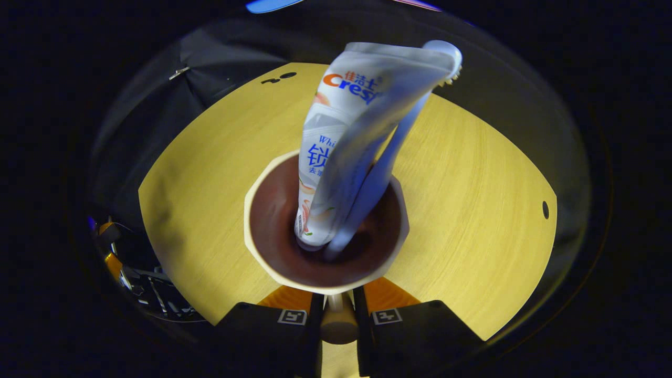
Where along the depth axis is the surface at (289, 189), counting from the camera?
The distance from the camera to the surface at (289, 189) comes out to 10.1 cm.
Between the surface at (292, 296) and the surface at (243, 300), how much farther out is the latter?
Relative to the camera, the surface at (243, 300) is deeper than the surface at (292, 296) by 7.5 cm.
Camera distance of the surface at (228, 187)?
The estimated depth of the surface at (228, 187) from the camera is 23.0 cm.
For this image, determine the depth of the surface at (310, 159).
The surface at (310, 159) lies at roughly 6.8 cm from the camera.
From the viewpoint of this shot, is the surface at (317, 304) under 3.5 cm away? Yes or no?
No.
